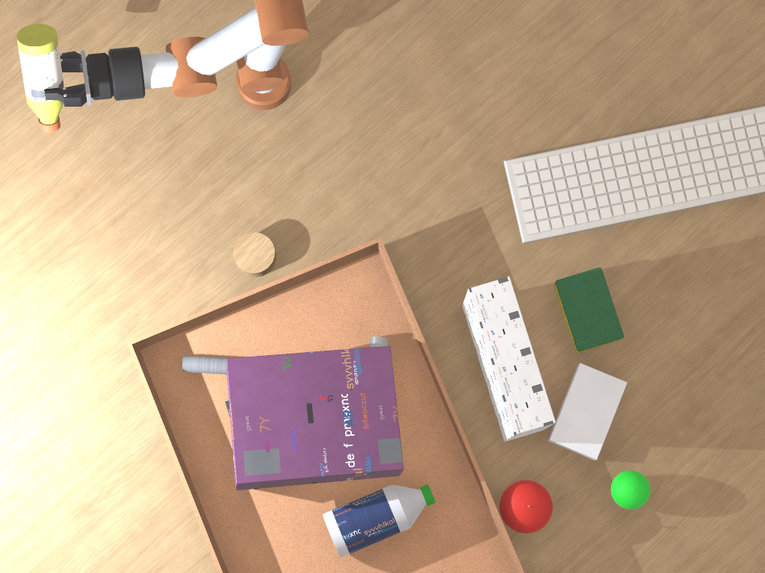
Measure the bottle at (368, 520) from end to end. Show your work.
True size ≈ 15.7 cm
Opposite edges: (331, 536), (431, 493)
Size in the image = √((431 - 331)² + (536 - 493)²) = 109 px
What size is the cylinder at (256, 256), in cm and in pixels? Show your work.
True size ≈ 6.8 cm
Opposite edges: (245, 234), (265, 274)
Size in the image = √((265 - 245)² + (274 - 234)²) = 45 px
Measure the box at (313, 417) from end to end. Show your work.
True size ≈ 23.3 cm
Opposite edges: (231, 424), (396, 411)
Size in the image = √((396 - 231)² + (424 - 411)²) = 166 px
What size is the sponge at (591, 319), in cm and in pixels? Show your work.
True size ≈ 11.2 cm
Opposite edges: (576, 274), (600, 346)
Size in the image = √((600 - 576)² + (346 - 274)²) = 76 px
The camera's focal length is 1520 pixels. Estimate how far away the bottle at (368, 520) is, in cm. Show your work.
Depth = focal length × true size / size in the image = 1520 × 15.7 / 109 = 218.9 cm
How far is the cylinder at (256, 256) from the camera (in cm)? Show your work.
Depth = focal length × true size / size in the image = 1520 × 6.8 / 45 = 229.7 cm
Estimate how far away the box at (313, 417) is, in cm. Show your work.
Depth = focal length × true size / size in the image = 1520 × 23.3 / 166 = 213.3 cm
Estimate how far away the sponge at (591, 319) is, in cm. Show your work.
Depth = focal length × true size / size in the image = 1520 × 11.2 / 76 = 224.0 cm
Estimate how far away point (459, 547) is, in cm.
223.2
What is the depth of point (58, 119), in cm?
218.4
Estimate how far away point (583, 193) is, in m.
2.301
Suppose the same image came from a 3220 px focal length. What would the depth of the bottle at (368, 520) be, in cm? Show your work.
Depth = focal length × true size / size in the image = 3220 × 15.7 / 109 = 463.8 cm
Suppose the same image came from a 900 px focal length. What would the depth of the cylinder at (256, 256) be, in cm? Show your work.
Depth = focal length × true size / size in the image = 900 × 6.8 / 45 = 136.0 cm
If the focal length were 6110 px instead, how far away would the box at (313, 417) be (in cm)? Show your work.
Depth = focal length × true size / size in the image = 6110 × 23.3 / 166 = 857.6 cm
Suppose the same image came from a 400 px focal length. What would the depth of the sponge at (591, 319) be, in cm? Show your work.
Depth = focal length × true size / size in the image = 400 × 11.2 / 76 = 58.9 cm
